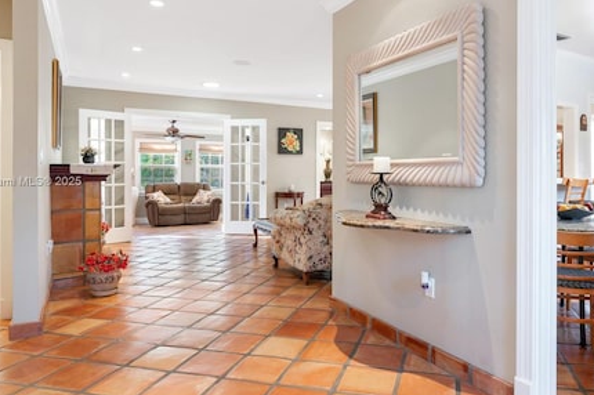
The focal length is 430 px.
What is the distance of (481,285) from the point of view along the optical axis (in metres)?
2.08

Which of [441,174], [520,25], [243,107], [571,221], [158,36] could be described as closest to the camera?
[520,25]

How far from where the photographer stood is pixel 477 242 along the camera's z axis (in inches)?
82.7

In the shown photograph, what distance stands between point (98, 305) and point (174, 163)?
8.11 meters

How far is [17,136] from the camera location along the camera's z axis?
3072 millimetres

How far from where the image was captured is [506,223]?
1.93 metres

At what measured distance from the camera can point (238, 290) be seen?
4.13m

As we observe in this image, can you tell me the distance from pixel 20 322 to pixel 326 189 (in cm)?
563

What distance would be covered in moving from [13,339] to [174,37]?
10.1 ft

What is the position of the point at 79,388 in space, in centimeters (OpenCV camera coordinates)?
(-108, 97, 234)

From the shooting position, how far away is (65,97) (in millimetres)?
6945

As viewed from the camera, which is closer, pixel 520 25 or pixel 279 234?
pixel 520 25

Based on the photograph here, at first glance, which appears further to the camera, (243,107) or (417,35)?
(243,107)

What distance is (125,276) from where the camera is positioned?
4.80 meters

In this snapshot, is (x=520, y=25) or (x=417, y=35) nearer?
(x=520, y=25)

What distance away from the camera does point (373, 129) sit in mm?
2909

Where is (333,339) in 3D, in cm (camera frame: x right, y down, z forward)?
(26, 95, 288)

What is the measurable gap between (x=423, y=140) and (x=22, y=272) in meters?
2.78

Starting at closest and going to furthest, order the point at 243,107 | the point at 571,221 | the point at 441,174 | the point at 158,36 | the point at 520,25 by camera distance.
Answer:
the point at 520,25 < the point at 441,174 < the point at 571,221 < the point at 158,36 < the point at 243,107

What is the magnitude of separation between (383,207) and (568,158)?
3741 mm

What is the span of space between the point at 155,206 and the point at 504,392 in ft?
27.6

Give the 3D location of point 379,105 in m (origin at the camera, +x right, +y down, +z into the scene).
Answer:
(0.57, -0.63, 2.86)

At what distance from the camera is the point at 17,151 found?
309 centimetres
